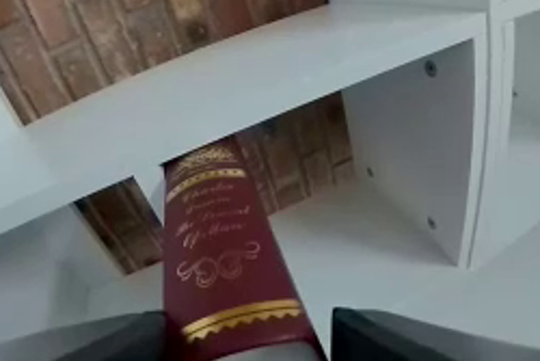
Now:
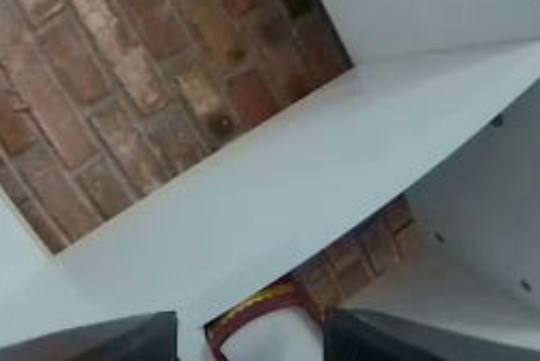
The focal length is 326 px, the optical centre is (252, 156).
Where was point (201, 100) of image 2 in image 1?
[183, 5]
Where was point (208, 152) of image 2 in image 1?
[180, 53]
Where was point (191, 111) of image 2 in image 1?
[172, 13]
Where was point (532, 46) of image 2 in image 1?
[470, 15]
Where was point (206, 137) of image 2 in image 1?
[181, 40]
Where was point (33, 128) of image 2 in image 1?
[19, 5]
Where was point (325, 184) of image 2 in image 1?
[272, 78]
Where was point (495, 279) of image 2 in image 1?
[408, 215]
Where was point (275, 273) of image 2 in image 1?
[221, 132]
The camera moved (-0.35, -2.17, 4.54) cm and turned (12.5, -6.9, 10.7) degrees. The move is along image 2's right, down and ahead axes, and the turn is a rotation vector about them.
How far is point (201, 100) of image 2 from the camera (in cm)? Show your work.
In image 1: (183, 5)
Lens distortion: too large to triangulate
Estimated depth ≈ 41.0 cm
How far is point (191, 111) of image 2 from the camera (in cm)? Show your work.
In image 1: (172, 13)
Lens distortion: too large to triangulate
Estimated depth ≈ 41.0 cm
